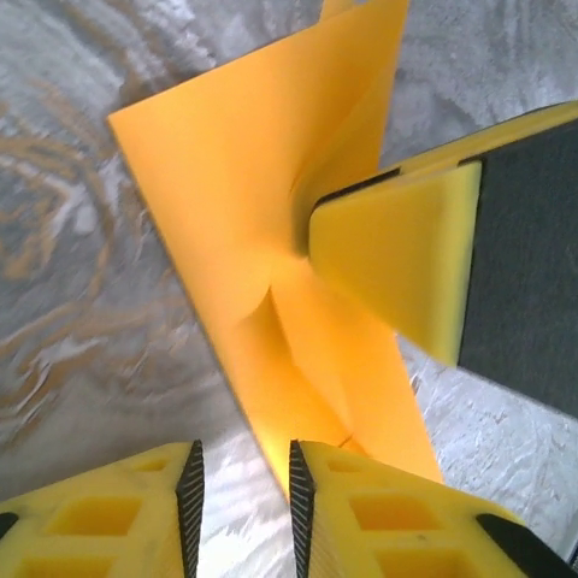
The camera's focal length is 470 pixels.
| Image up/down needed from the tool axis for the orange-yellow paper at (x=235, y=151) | up |
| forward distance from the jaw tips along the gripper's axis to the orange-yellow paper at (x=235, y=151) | 3.0 cm |
